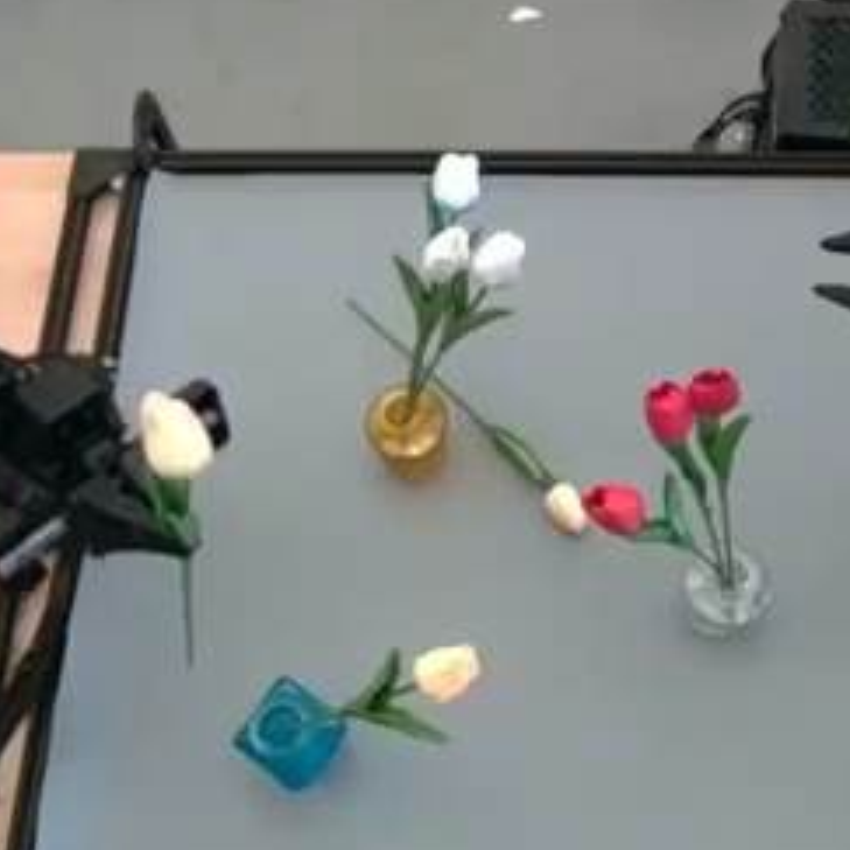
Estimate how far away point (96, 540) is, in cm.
70.9
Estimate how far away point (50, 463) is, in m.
0.699
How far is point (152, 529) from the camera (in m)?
0.684
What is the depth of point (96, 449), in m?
0.719
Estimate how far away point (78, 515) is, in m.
0.689
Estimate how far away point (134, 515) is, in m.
0.689
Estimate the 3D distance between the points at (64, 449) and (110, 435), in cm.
2.9
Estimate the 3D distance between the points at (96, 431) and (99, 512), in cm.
6.0
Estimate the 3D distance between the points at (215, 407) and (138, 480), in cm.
8.2
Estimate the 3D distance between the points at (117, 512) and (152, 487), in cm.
2.6
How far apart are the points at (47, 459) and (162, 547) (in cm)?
9.4
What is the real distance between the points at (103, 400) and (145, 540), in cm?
9.2
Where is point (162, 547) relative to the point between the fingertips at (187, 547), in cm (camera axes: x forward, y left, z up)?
0.5, 1.7, -0.1
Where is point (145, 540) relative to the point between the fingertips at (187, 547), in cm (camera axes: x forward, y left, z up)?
0.9, 2.9, 0.3
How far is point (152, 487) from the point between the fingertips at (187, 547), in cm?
4.8
